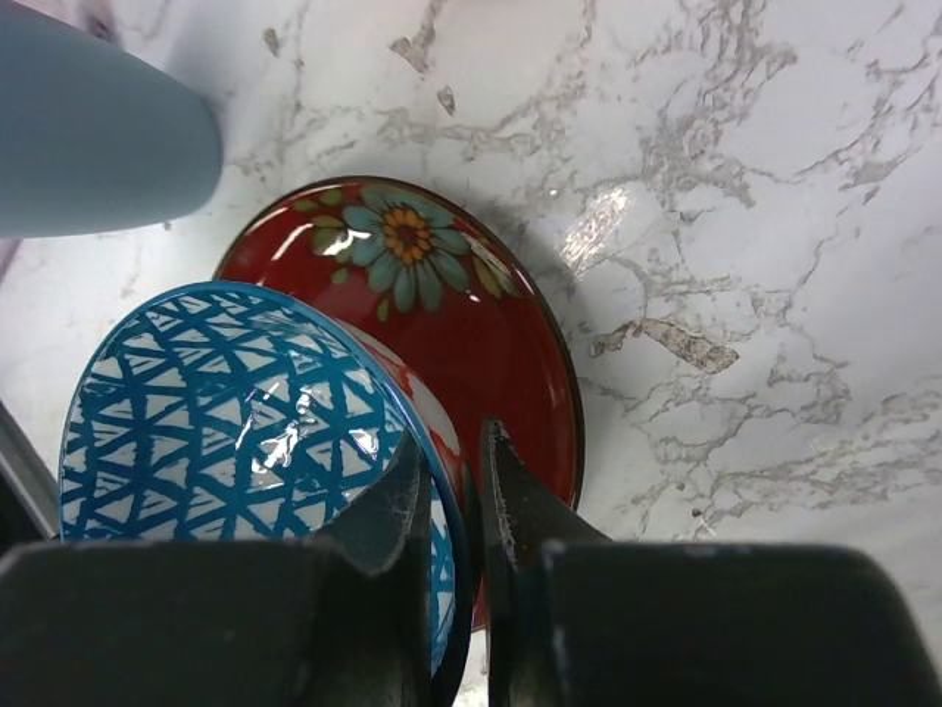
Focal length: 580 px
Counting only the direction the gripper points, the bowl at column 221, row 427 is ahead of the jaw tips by 0.013 metres.
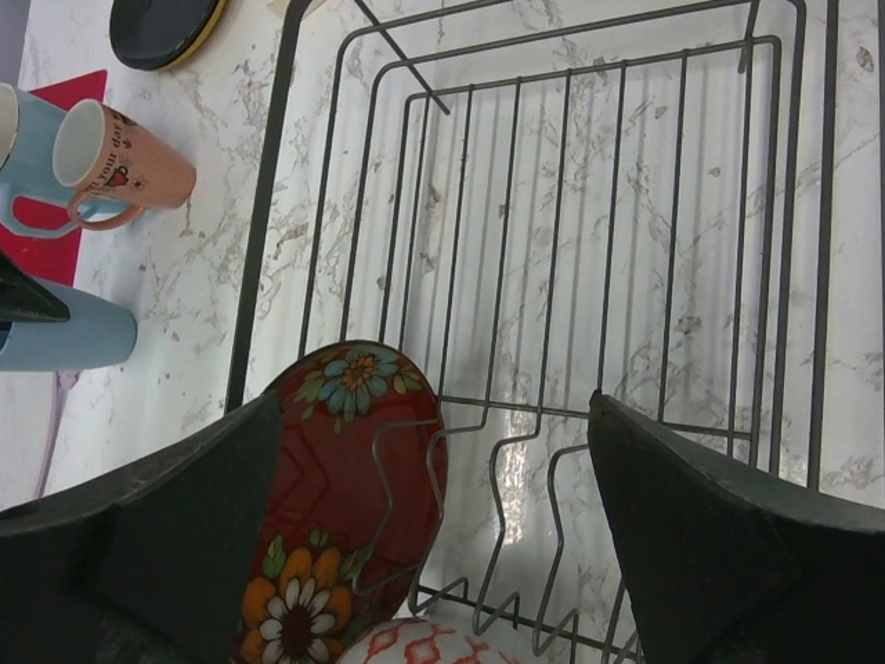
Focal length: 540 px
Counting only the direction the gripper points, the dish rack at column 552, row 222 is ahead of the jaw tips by 0.176 metres.
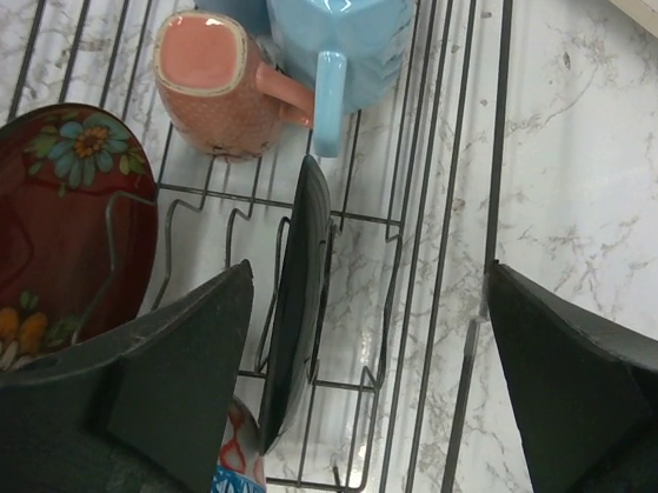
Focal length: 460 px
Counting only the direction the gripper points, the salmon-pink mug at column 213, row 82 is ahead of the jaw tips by 0.107 metres.
